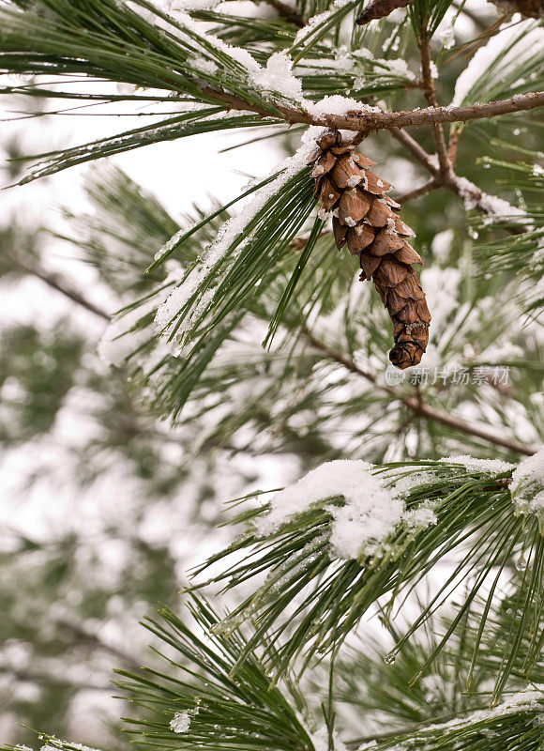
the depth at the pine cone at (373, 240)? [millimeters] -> 460 millimeters, roughly.
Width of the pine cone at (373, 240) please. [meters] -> Maybe 0.036 meters.
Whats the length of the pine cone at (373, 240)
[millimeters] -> That's around 120 millimeters.
